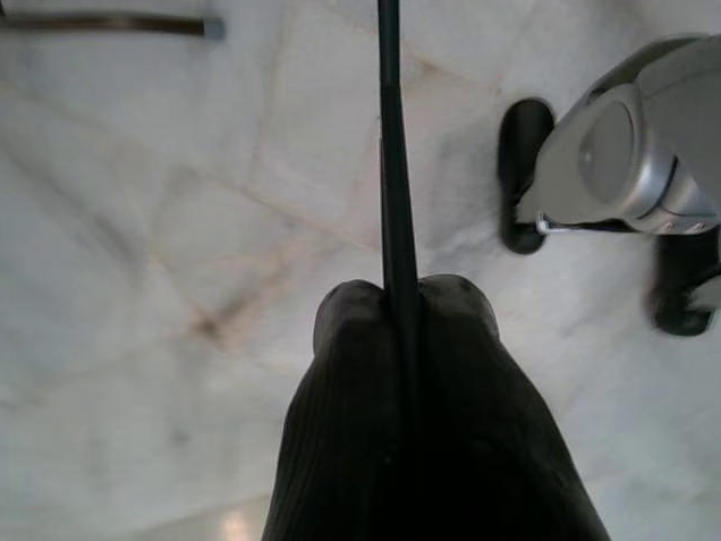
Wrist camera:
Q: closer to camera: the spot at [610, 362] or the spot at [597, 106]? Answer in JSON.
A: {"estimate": "spot at [597, 106]"}
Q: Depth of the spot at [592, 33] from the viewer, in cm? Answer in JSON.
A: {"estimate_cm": 54.3}
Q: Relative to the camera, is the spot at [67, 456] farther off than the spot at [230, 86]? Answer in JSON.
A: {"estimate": true}
